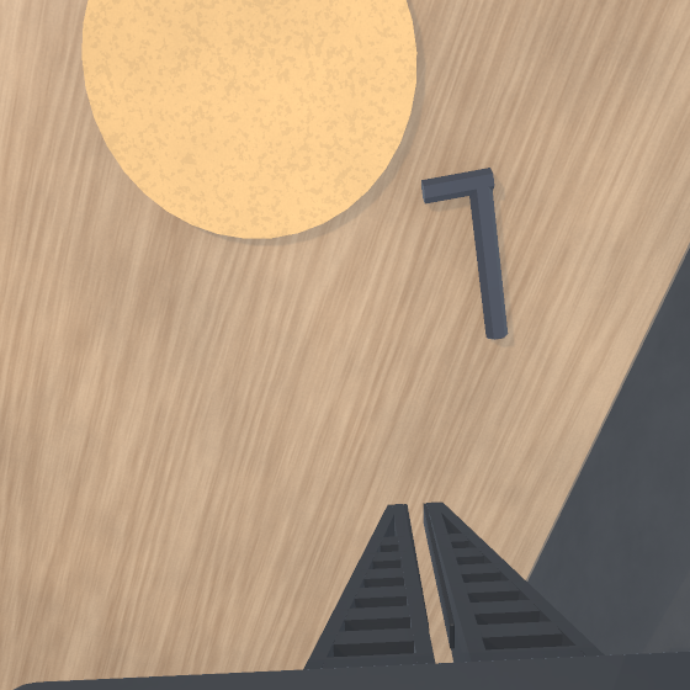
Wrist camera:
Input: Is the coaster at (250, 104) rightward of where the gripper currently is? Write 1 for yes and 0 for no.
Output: 0
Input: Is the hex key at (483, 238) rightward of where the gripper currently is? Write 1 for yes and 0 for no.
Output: 1
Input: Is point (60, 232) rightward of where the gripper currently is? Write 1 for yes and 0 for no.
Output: 0
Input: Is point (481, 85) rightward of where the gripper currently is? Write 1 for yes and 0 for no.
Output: 1
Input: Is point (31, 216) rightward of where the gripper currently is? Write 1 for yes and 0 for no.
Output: 0
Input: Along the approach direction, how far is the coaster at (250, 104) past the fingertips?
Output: Something like 9.6 centimetres.
